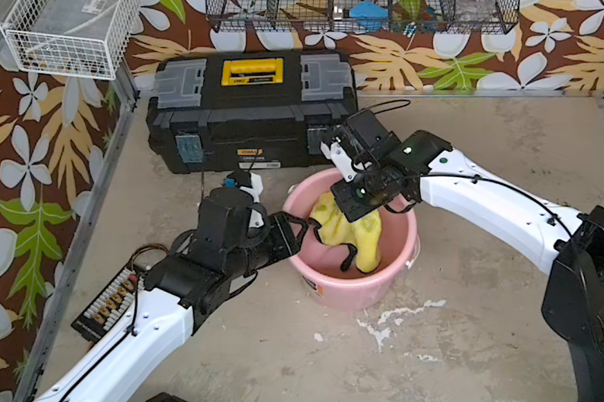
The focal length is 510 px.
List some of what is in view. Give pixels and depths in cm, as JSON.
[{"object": "blue object in black basket", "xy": [370, 14], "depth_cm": 96.3}, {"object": "black plastic toolbox", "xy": [240, 108], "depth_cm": 96.6}]
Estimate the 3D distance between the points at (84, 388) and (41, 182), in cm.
57.9
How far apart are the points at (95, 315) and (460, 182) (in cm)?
67.6
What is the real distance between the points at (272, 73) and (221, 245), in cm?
48.4
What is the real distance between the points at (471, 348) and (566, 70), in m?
0.72
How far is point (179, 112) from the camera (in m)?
0.96
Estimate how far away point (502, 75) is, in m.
1.24
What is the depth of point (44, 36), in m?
0.77
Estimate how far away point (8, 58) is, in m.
0.80
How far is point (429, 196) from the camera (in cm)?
61.7
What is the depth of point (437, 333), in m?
0.87
